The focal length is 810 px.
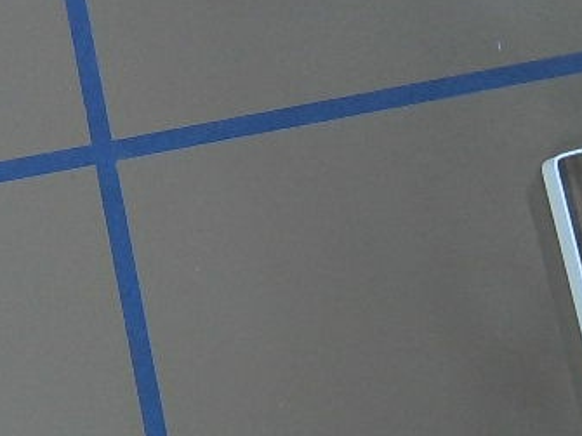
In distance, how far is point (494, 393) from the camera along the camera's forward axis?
1.299ft

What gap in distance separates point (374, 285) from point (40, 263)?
162 mm

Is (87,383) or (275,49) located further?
(275,49)

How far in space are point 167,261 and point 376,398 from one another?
4.71 inches

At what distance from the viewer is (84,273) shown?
38.1 cm

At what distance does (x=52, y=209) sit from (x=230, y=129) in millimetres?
95

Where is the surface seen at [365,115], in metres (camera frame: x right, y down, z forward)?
(0.036, -0.050, 0.404)

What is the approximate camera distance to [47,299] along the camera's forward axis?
378mm

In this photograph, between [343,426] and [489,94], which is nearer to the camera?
[343,426]

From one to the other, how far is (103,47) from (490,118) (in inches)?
7.62

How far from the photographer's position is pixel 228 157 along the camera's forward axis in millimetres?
394

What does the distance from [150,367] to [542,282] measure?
7.64 inches

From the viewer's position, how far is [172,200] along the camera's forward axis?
1.278ft

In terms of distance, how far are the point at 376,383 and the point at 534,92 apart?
0.533 ft

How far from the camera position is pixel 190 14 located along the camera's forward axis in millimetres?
399

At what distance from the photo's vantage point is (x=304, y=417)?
38.5 centimetres

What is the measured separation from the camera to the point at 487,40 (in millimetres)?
414

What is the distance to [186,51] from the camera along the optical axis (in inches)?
15.65

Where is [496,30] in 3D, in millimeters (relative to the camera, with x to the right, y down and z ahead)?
(100, -93, 415)

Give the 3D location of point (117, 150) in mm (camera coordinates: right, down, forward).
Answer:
(-85, -33, 389)

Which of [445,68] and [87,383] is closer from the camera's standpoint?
[87,383]
